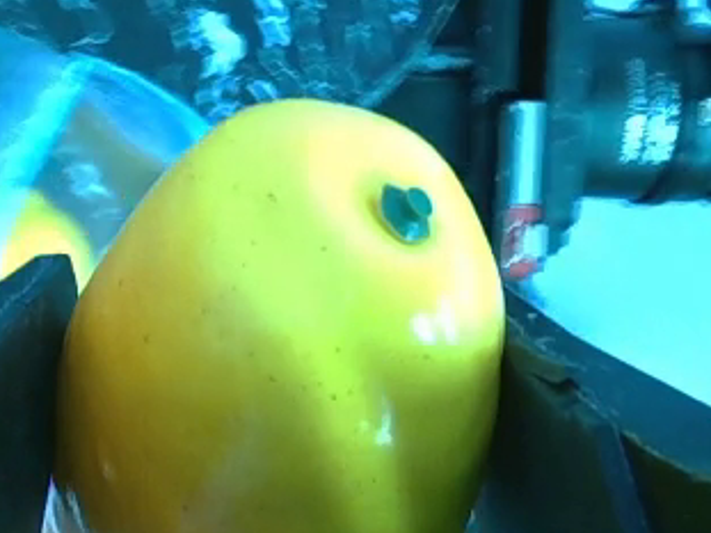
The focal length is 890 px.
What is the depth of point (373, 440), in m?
0.100
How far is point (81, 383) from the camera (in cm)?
11.8
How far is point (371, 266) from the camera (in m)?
0.104
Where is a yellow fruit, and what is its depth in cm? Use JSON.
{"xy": [280, 378], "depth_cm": 10.0}
